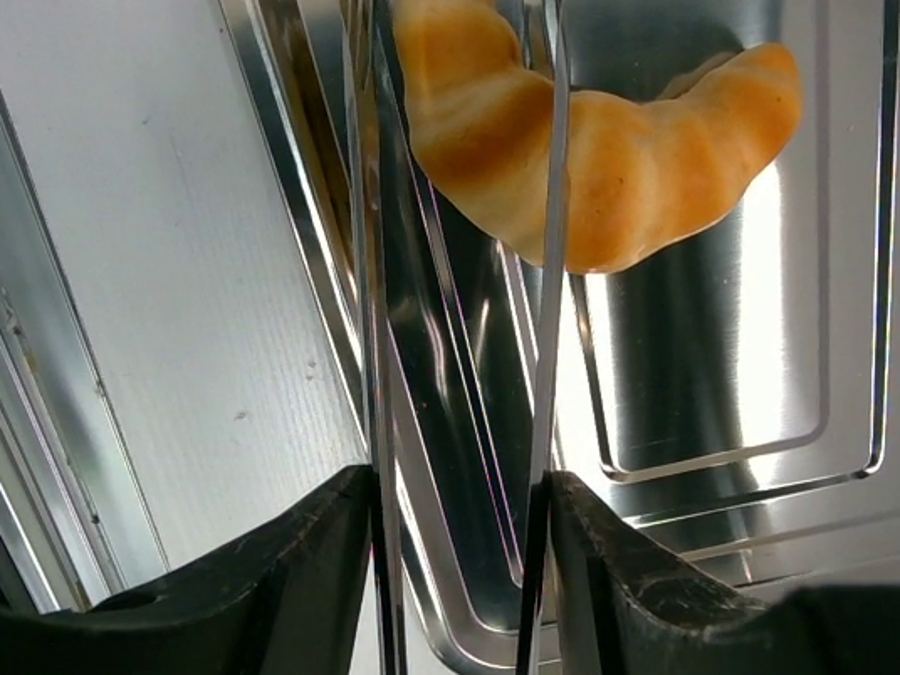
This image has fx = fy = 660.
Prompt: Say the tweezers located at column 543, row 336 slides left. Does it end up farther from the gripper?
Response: no

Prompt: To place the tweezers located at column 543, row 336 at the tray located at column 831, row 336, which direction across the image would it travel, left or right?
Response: right

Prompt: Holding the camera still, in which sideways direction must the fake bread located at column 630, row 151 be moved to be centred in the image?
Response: left

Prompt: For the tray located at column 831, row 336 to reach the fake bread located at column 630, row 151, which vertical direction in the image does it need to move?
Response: up

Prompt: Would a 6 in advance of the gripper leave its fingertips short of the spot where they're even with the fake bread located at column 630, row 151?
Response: no

